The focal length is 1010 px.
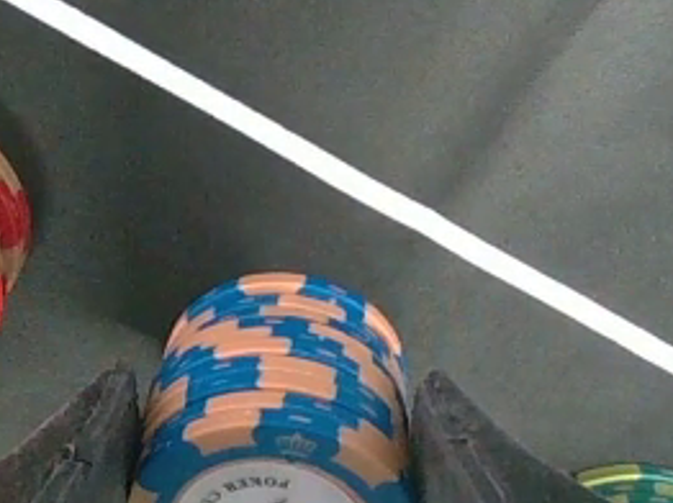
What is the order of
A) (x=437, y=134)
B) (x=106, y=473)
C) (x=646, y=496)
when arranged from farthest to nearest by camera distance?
1. (x=646, y=496)
2. (x=437, y=134)
3. (x=106, y=473)

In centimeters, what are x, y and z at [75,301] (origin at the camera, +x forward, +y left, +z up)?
(16.1, 4.2, -0.8)

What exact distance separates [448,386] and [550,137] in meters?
0.038

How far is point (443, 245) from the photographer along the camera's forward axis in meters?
0.153

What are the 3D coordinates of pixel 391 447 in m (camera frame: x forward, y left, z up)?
(0.132, -0.007, -0.026)

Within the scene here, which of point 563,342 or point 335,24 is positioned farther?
point 563,342

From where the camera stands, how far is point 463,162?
146 mm

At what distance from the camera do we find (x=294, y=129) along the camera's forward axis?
0.144 meters

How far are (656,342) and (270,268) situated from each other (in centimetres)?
6.2

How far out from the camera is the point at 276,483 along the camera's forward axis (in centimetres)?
12.8

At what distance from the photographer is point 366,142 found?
145 mm

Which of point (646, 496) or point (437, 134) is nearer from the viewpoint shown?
point (437, 134)

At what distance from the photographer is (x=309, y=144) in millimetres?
145

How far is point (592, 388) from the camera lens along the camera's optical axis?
16.6 centimetres

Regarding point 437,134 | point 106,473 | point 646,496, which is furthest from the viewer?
point 646,496

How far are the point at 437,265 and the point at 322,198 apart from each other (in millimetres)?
21

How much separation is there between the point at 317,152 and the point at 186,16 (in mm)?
27

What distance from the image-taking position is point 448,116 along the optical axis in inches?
5.59

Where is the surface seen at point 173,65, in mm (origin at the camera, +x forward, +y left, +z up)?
(139, 23, 26)

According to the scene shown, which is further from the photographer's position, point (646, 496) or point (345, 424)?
point (646, 496)

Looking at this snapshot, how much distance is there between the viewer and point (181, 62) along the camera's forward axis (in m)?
0.139

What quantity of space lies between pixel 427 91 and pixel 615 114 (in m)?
0.026

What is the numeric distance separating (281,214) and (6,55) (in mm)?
45
